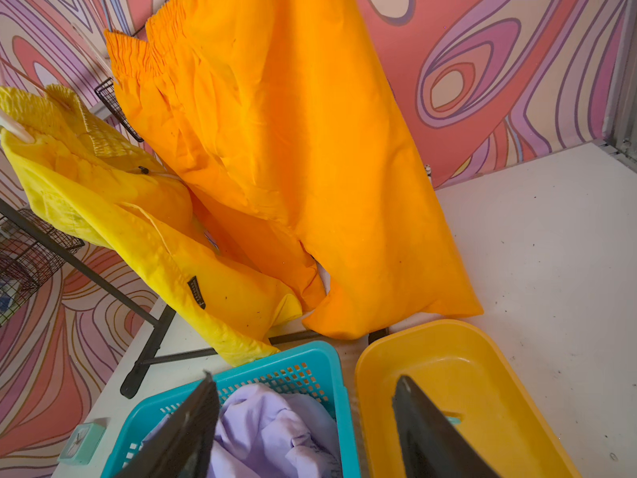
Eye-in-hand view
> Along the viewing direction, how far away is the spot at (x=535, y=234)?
44.3 cm from the camera.
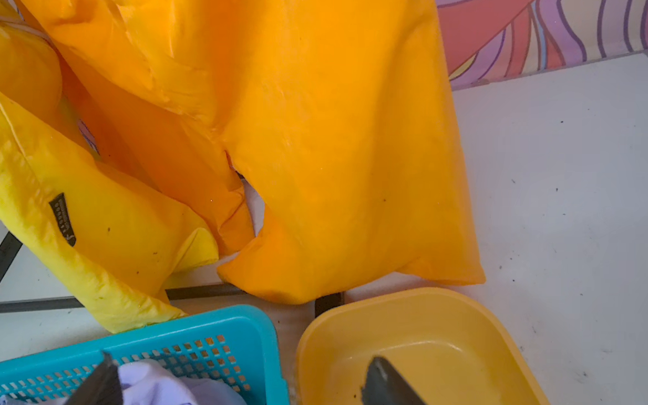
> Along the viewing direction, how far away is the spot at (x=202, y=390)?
32.7 cm from the camera.
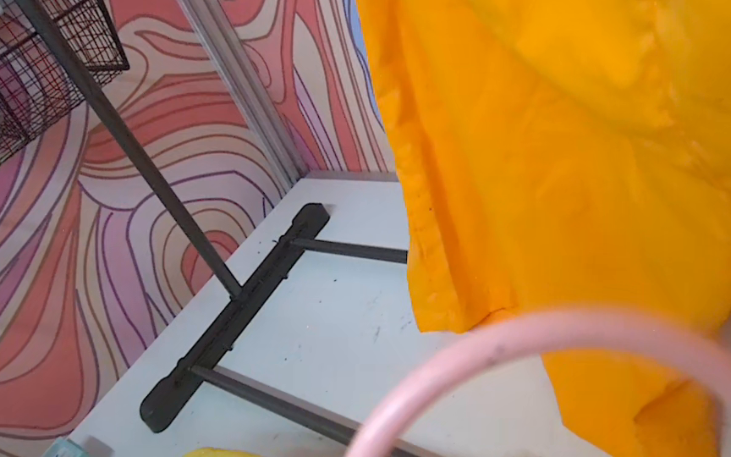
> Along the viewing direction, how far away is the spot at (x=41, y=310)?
66.8 cm from the camera.
